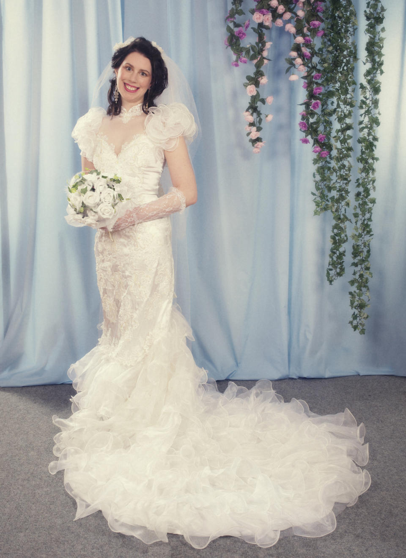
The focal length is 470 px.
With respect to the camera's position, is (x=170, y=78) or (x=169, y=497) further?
(x=170, y=78)

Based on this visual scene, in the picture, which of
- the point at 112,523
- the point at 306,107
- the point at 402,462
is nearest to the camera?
the point at 112,523

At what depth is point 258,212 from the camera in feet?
11.9

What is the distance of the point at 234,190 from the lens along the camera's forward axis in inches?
141

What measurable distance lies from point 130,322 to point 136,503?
0.90 metres

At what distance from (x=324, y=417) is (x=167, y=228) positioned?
1.42m

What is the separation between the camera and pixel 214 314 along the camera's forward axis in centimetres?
368

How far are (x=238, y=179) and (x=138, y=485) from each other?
7.52 ft

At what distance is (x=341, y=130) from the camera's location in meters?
3.35

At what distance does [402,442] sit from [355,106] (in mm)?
2329

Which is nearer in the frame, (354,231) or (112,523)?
(112,523)

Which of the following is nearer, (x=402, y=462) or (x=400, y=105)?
(x=402, y=462)

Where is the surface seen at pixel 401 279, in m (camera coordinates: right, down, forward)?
(1.56, 0.01, 3.71)

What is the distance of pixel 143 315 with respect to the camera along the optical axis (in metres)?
2.52

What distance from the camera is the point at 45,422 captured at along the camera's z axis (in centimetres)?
299

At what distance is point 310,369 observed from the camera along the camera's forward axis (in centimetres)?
372

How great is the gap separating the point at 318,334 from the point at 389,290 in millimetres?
660

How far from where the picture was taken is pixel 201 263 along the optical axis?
3.65 m

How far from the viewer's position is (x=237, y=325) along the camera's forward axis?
372 centimetres

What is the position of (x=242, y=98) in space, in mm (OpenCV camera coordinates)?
(294, -1321, 3475)

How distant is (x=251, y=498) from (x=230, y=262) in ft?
6.36

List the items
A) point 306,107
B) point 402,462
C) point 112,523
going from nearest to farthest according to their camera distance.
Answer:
point 112,523 < point 402,462 < point 306,107

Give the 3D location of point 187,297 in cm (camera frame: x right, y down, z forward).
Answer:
(-10, 12, 300)
